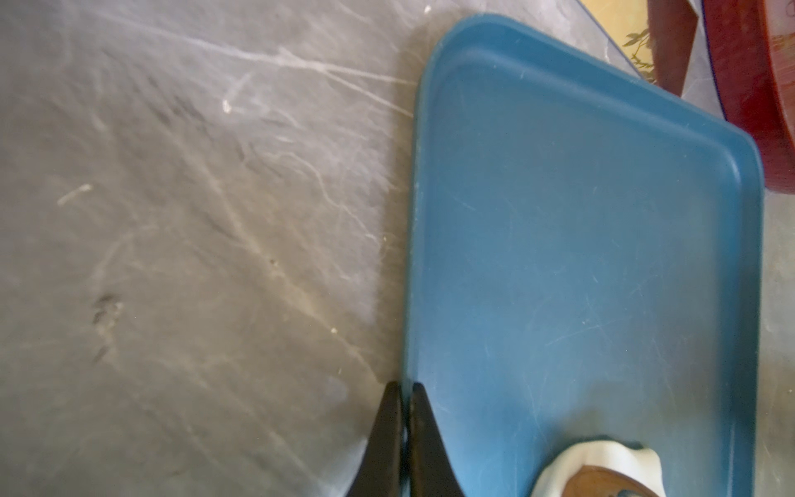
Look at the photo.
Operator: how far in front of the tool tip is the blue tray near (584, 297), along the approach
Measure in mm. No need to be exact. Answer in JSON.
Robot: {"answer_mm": 46}
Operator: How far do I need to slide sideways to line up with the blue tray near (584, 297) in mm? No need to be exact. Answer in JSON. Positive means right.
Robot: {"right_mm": 89}
